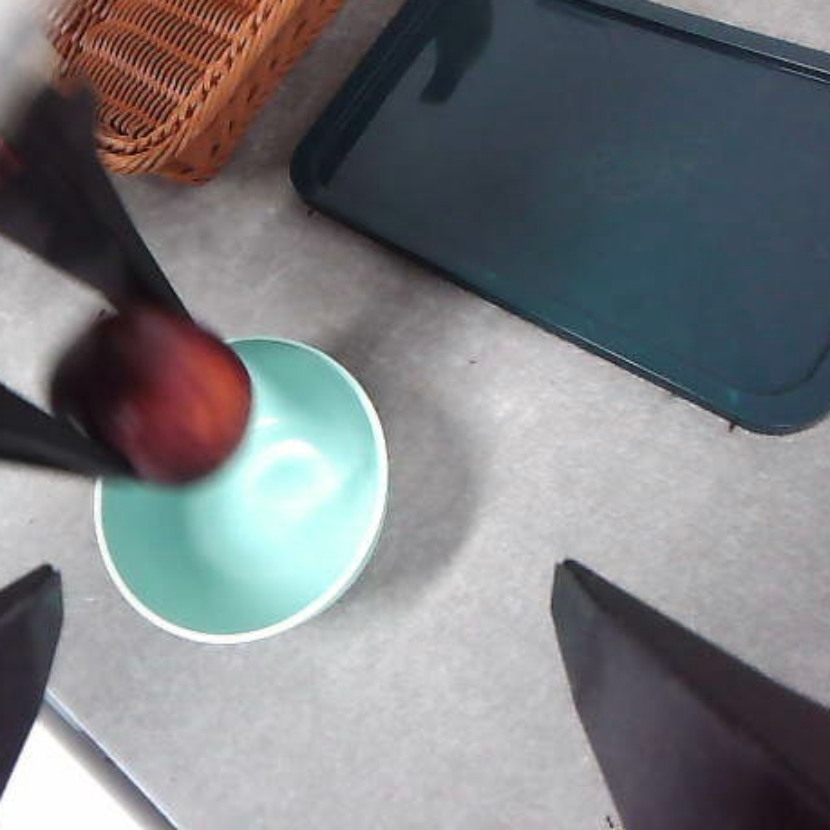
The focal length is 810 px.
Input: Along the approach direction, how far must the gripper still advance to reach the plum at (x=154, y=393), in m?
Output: 0.105
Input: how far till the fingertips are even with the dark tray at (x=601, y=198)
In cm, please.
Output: 26.4
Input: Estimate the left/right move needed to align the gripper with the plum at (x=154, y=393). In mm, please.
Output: 43 to the left
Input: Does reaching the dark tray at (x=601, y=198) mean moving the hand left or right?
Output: right
